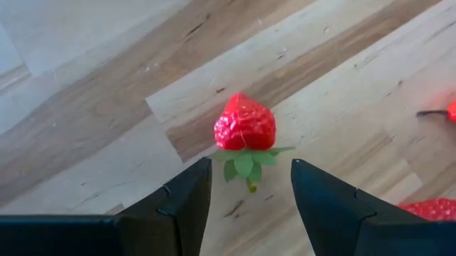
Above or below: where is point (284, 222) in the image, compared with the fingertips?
below
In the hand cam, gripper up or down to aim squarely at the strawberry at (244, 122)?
up
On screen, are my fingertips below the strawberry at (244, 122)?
yes
